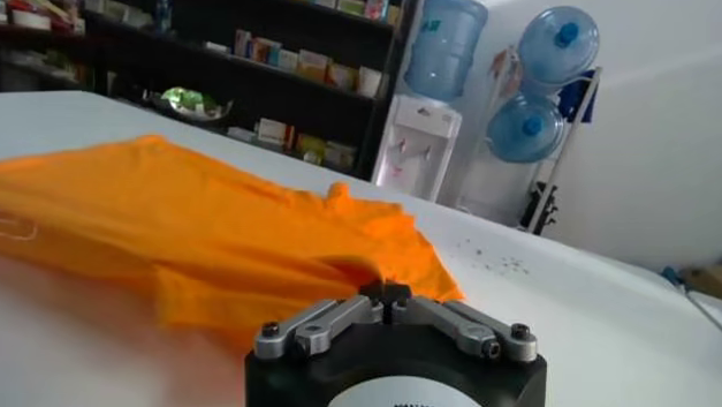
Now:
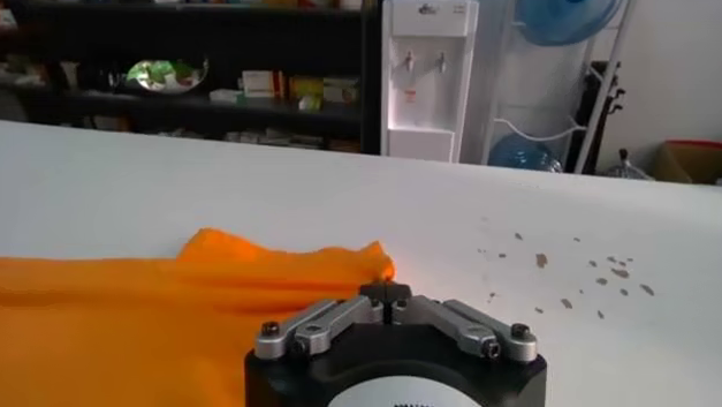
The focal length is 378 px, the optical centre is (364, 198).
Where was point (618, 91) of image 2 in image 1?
[553, 208]
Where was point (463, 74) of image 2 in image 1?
[441, 165]
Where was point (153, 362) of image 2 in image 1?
[293, 239]
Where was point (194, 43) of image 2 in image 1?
[226, 85]
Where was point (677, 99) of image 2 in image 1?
[595, 226]
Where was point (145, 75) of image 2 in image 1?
[177, 99]
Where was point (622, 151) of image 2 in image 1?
hidden
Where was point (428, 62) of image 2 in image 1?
[417, 150]
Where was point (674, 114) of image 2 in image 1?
[592, 237]
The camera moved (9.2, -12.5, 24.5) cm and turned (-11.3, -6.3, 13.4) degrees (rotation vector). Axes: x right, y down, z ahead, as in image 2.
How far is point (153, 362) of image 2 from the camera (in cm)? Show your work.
Match in image 1: (293, 239)
Lens distortion: small
Without the rotation = (293, 239) rotated by (11.3, 6.3, -13.4) degrees = (338, 175)
Disparity in y = 175 - 362 = -187 px
Pixels from centre = 175 - 198 = -23 px
Depth = (focal length * move down - pixels from centre * move ahead) / disparity = (378 * (-12.5) - (-23) * 24.5) / (-187) = (-4725 - (-563.5)) / (-187) = -4161.5 / (-187) = 22.3 cm
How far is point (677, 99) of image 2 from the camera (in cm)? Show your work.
Match in image 1: (595, 226)
Lens distortion: small
Without the rotation = (595, 226) rotated by (11.3, 6.3, -13.4) degrees = (653, 86)
Disparity in x = 653 - 677 = -24 px
Pixels from centre = 653 - 364 = 289 px
Depth = (focal length * move right - pixels from centre * move ahead) / disparity = (378 * 9.2 - 289 * 24.5) / (-24) = (3477.6 - 7080.5) / (-24) = -3602.9 / (-24) = 150.1 cm
